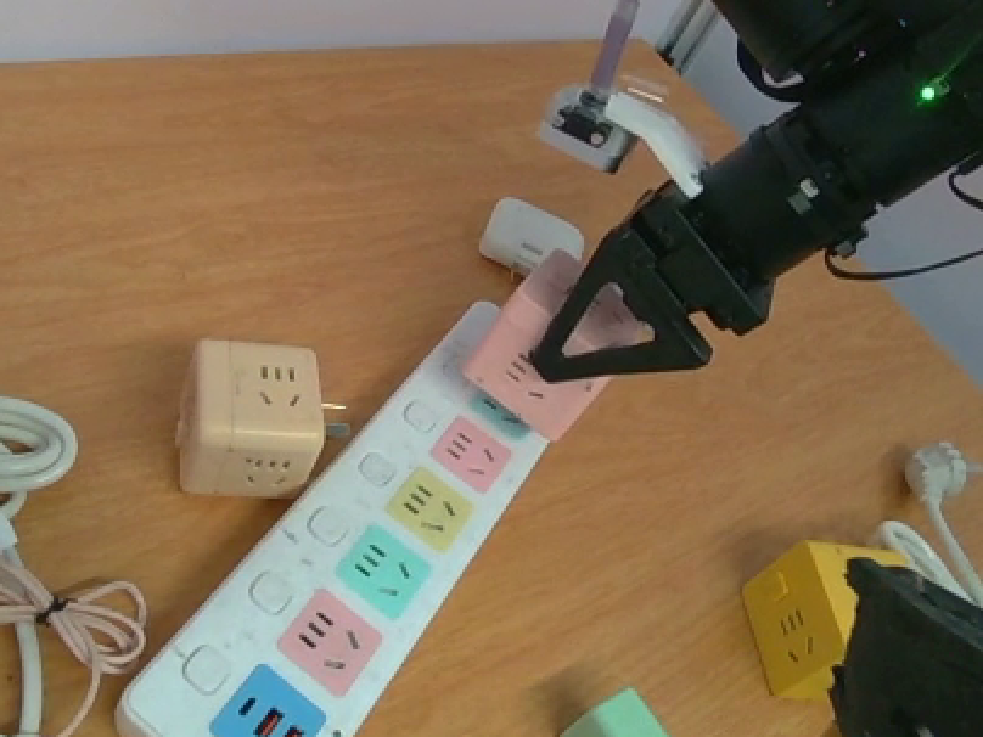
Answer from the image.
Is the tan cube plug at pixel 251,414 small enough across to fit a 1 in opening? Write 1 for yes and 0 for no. 0
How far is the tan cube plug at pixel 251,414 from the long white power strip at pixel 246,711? Roughly 5 in.
